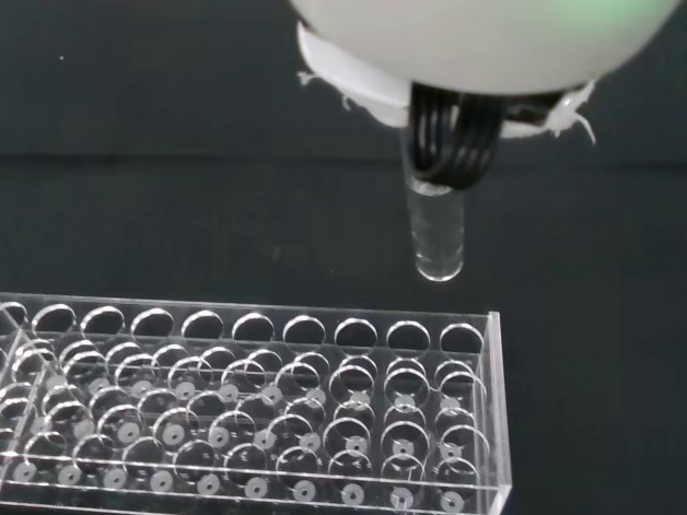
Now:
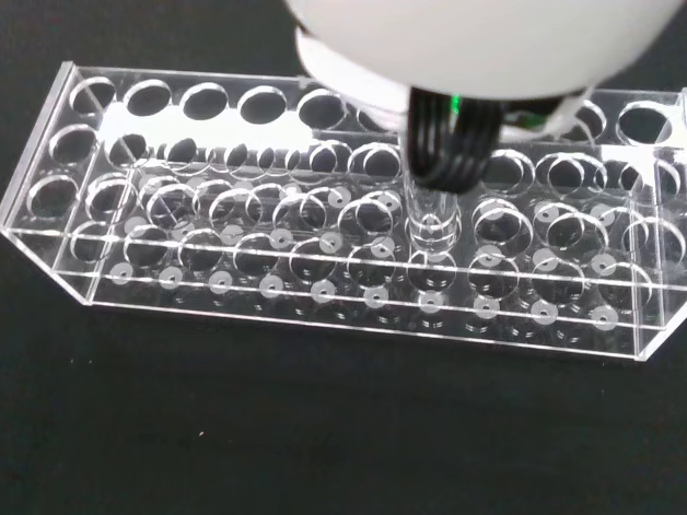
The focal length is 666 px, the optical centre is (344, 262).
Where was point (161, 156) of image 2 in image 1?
[67, 364]
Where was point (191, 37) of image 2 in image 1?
[105, 250]
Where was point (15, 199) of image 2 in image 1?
out of view
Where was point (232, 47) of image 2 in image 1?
[141, 259]
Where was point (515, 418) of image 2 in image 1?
out of view
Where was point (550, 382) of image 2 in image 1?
out of view
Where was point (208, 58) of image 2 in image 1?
[119, 269]
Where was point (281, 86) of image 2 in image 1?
[171, 310]
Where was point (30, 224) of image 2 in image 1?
out of view
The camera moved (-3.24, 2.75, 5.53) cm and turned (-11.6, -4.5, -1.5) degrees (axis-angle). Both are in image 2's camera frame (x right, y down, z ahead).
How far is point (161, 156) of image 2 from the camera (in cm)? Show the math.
Match in image 1: (67, 364)
Lens distortion: small
Without the rotation = (67, 364) rotated by (11.6, 4.5, 1.5) degrees = (128, 221)
Parallax in y = 221 - 156 = 65 px
Pixels from centre = 221 - 262 = -41 px
Depth = (focal length * move down - pixels from centre * move ahead) / parallax = (666 * 2.75 - (-41) * 5.53) / 65 = (1831.5 - (-226.73)) / 65 = 2058.23 / 65 = 31.7 cm
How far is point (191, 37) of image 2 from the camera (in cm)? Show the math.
Match in image 1: (105, 250)
Lens distortion: small
Without the rotation = (105, 250) rotated by (11.6, 4.5, 1.5) degrees = (160, 109)
Parallax in y = 109 - 37 = 72 px
Pixels from centre = 109 - 262 = -153 px
Depth = (focal length * move down - pixels from centre * move ahead) / parallax = (666 * 2.75 - (-153) * 5.53) / 72 = (1831.5 - (-846.09)) / 72 = 2677.59 / 72 = 37.2 cm
